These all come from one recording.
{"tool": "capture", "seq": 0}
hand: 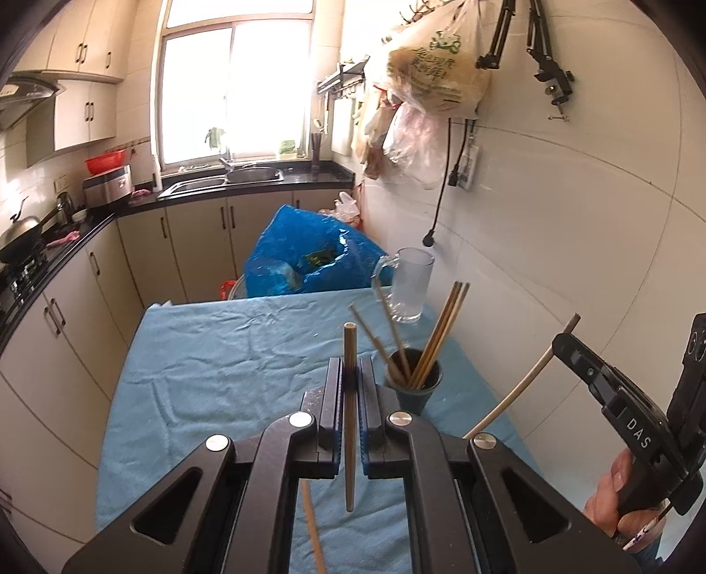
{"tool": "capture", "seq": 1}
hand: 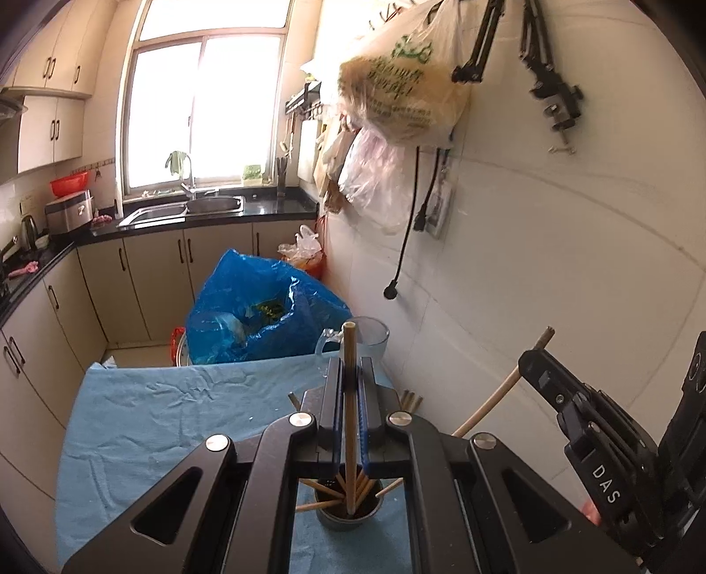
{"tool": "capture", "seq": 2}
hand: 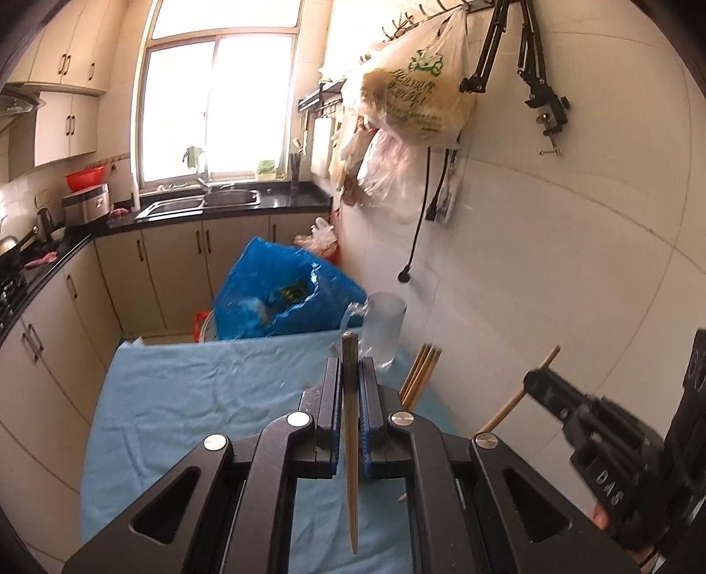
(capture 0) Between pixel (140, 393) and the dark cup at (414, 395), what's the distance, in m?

0.466 metres

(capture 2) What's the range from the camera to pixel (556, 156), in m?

0.293 metres

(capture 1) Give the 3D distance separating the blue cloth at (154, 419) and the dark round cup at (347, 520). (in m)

0.382 metres

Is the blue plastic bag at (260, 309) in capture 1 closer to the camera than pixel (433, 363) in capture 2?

no

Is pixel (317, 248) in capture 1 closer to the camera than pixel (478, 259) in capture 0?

no

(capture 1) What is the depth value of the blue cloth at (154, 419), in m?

0.363 metres

